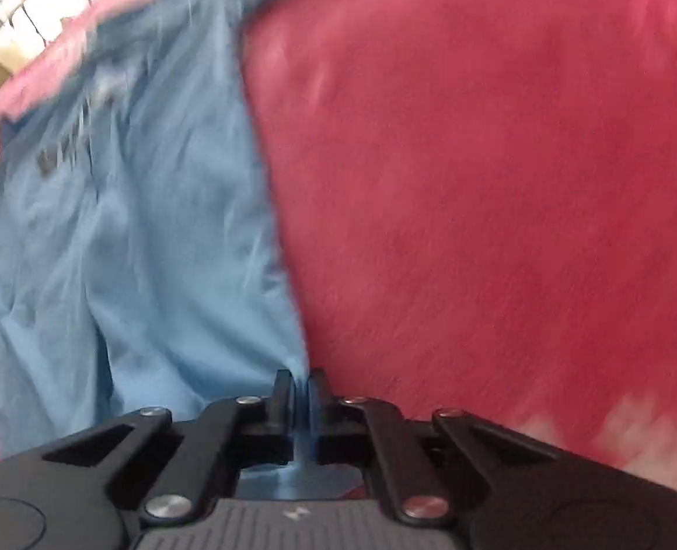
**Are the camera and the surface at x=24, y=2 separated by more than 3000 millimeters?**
No

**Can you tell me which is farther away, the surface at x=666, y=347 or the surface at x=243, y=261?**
The surface at x=243, y=261 is more distant.

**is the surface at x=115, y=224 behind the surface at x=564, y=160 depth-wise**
Yes

